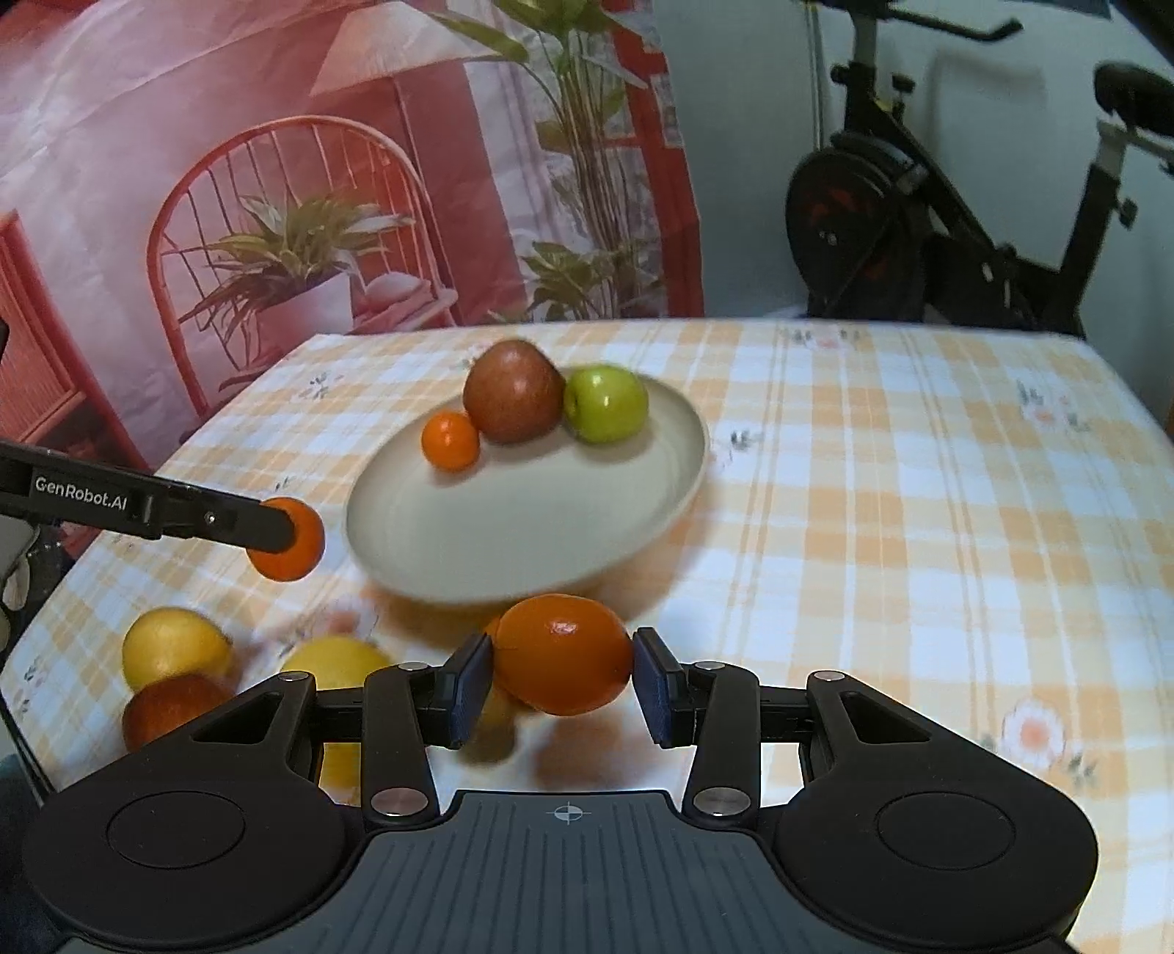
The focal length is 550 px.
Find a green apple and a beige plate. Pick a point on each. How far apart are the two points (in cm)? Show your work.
Green apple: pixel (605, 398), depth ≈ 28.7 cm
Beige plate: pixel (544, 514), depth ≈ 28.2 cm
Gap in the image plane ≈ 6.9 cm
Depth gap = 28.7 - 28.2 = 0.5 cm
Straight-line distance = √(gap in the image plane² + depth gap²) = √(6.9² + 0.5²) = 6.9 cm
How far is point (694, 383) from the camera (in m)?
0.353
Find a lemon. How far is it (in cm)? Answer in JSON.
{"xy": [169, 641], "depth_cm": 21.1}
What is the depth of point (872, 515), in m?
0.232
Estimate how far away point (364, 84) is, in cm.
53.5
